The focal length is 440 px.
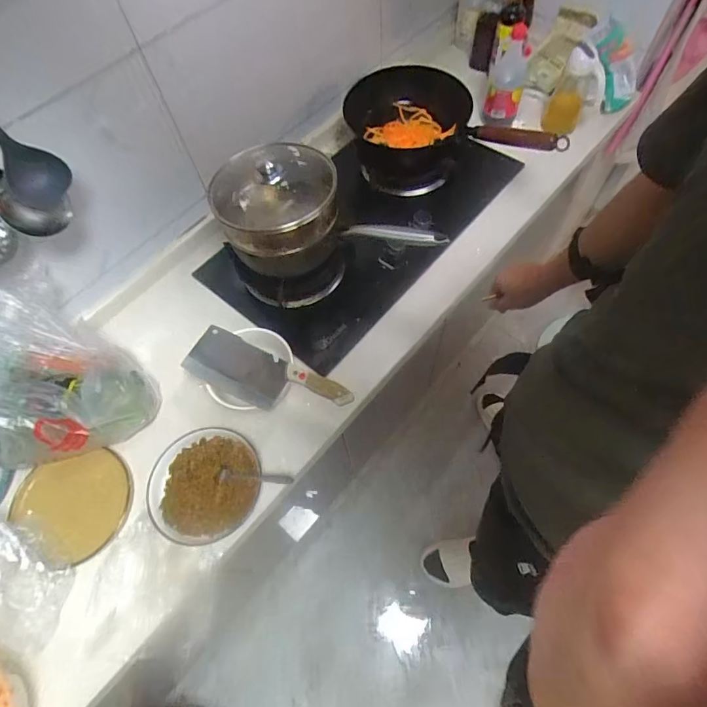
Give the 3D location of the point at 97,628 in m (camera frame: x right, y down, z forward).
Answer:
(-0.401, 0.429, 0.691)

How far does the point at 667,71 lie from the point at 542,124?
1.483 ft

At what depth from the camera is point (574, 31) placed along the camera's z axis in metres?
1.383

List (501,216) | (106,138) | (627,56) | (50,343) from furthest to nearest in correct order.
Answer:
(627,56) → (501,216) → (106,138) → (50,343)

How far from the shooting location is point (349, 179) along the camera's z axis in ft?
3.668

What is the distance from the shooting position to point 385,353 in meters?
0.973

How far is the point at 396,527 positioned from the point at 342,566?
0.742ft

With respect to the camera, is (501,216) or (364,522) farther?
(364,522)

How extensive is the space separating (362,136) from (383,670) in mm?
1504

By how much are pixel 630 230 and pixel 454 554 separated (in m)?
1.240

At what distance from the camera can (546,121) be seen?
126.7 cm

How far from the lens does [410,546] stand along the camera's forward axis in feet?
4.975

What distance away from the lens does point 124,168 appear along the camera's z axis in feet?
3.077

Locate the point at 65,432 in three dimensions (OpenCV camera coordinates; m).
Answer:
(-0.490, 0.134, 0.753)

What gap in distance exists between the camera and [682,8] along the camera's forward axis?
1.195 metres

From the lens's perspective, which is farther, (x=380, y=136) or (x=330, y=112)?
(x=330, y=112)

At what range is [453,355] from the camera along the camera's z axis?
65.30 inches

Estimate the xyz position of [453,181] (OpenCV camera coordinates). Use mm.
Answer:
(257, -442, 1136)

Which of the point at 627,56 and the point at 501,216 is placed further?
the point at 627,56

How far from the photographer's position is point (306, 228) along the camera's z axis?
76.8cm

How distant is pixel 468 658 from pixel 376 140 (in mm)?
1512

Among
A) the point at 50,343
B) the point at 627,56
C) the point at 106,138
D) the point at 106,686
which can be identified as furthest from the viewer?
the point at 627,56

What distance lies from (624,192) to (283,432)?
25.13 inches
